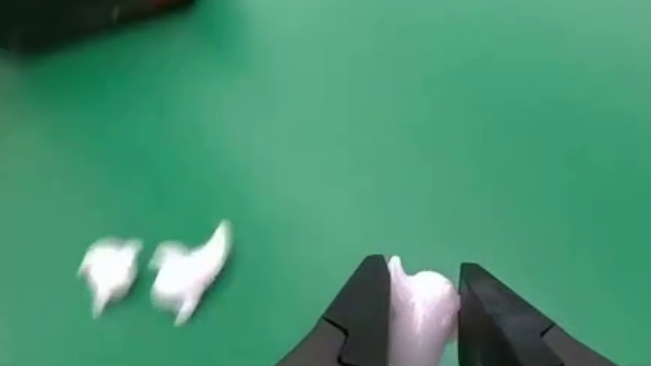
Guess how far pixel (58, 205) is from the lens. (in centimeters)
25.0cm
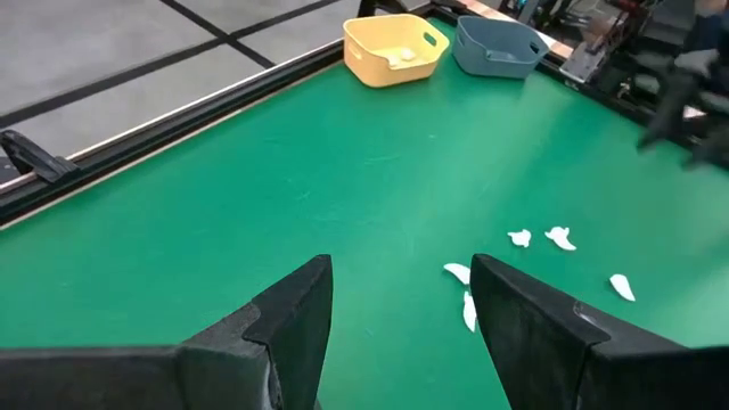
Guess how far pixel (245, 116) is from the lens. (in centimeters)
46.7cm
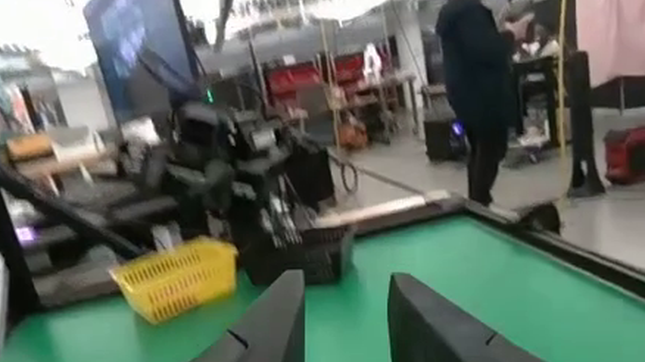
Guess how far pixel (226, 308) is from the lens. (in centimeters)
68.4cm
